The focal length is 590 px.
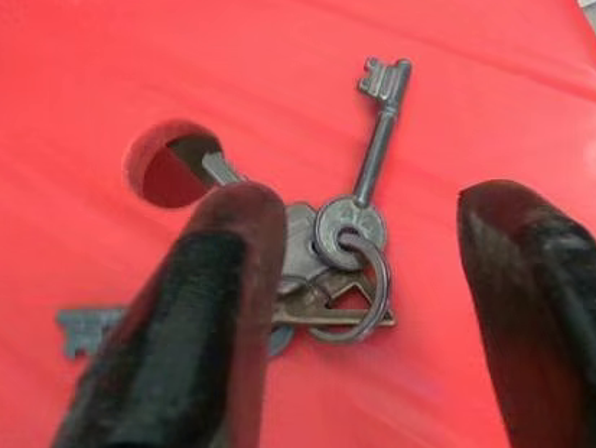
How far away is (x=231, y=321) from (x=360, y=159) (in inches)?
3.77

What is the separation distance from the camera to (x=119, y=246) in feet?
0.540

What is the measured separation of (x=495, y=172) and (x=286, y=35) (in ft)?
0.258

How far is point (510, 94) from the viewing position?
14.9 cm

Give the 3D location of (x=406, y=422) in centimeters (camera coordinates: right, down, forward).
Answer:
(2.3, 4.2, 12.5)

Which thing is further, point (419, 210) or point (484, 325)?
point (419, 210)

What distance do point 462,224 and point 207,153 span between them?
0.288 feet

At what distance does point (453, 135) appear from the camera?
149 millimetres

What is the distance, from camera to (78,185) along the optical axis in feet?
0.581

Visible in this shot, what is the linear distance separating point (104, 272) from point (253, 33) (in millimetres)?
84

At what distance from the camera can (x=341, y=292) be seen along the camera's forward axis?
142 millimetres

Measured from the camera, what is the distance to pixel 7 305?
0.545 feet

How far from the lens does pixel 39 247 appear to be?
0.171 m

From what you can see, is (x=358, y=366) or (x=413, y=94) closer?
(x=358, y=366)

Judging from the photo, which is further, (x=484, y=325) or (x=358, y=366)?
(x=358, y=366)

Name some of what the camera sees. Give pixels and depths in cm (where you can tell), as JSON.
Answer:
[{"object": "keys", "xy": [323, 265], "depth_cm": 14.5}, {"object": "ring", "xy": [355, 281]}]

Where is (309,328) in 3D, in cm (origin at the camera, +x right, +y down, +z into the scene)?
(0.3, 2.4, 13.8)

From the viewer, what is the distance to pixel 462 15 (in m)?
0.163
